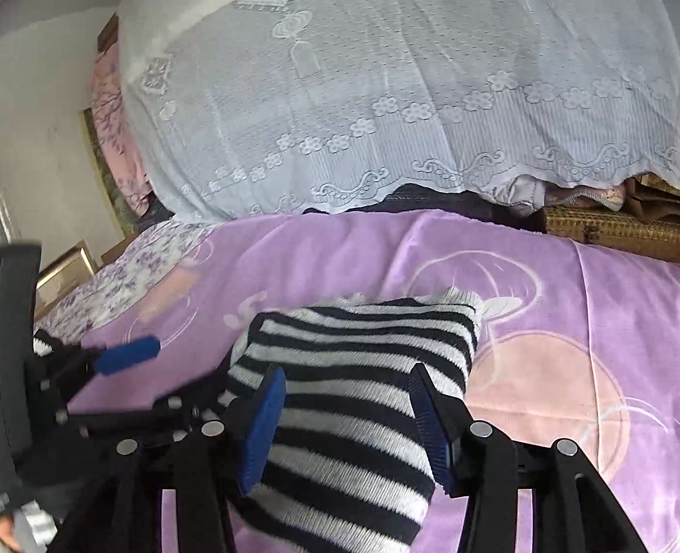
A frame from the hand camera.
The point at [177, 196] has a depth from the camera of 88 centimeters.
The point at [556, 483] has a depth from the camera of 5 centimeters.
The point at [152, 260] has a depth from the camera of 71 centimeters.
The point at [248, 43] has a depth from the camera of 50 centimeters.
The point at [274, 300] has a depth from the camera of 38 centimeters.
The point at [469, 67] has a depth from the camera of 37 centimeters.
